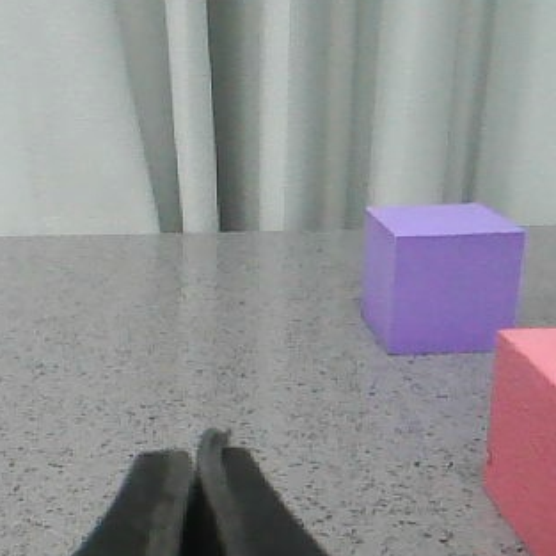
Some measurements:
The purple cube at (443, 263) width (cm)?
7.5 centimetres
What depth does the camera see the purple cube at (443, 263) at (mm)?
406 millimetres
